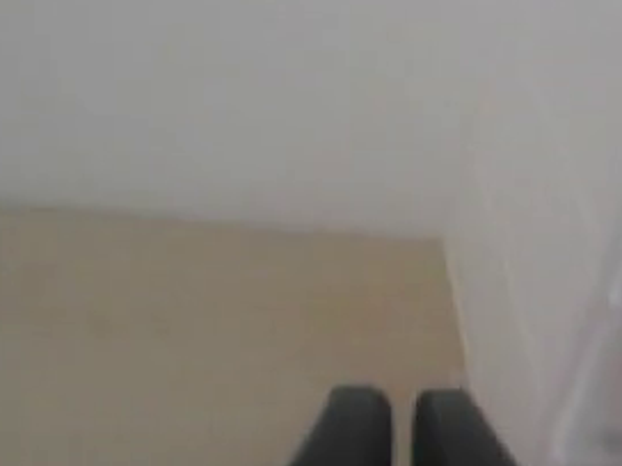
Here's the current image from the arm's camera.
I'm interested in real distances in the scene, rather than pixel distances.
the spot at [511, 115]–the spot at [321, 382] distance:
16.6 centimetres.
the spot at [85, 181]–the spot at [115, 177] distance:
1.7 centimetres.
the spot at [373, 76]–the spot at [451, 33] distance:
5.0 centimetres.
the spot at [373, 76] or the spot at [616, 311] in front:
The spot at [616, 311].
